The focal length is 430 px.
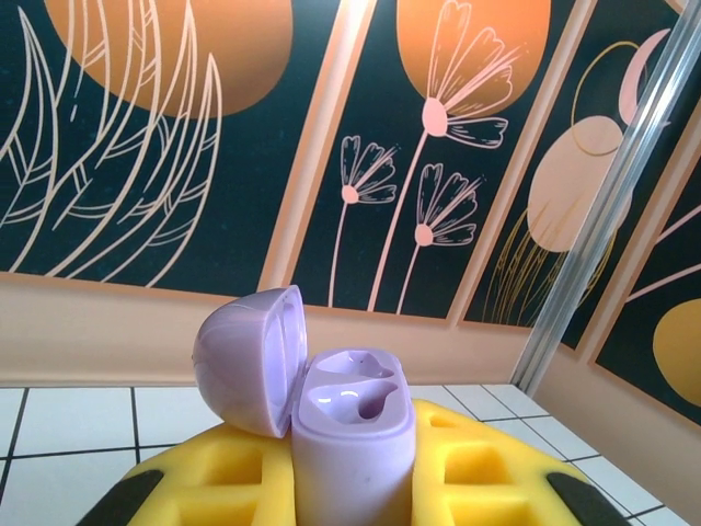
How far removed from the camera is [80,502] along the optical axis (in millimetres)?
352

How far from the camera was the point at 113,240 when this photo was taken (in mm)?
469

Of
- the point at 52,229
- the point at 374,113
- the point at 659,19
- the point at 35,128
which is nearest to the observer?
the point at 35,128

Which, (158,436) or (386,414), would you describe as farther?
(158,436)

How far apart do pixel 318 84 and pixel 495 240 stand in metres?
0.409

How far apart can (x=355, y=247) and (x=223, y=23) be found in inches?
12.37

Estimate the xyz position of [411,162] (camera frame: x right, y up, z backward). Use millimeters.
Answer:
(88, 143, -605)

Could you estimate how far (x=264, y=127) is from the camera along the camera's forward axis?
49.7cm

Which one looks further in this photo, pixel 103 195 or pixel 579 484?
pixel 103 195

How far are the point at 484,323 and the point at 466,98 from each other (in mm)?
411

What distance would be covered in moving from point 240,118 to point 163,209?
133 mm

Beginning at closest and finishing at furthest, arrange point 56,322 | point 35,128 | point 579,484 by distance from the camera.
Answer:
point 579,484 → point 35,128 → point 56,322

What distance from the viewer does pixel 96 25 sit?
39.6cm

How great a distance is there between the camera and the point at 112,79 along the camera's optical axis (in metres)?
0.416

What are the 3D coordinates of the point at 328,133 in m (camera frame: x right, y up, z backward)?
(-0.025, 0.163, -0.533)

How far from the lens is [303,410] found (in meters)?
0.070

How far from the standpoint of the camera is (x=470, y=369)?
0.845 m

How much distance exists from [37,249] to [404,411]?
19.56 inches

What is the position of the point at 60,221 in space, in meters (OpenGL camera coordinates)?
(-0.295, 0.045, -0.441)

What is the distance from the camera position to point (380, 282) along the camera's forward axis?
660mm

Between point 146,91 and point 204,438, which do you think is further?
point 146,91

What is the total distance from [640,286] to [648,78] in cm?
37.2

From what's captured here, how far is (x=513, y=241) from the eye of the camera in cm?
76.3
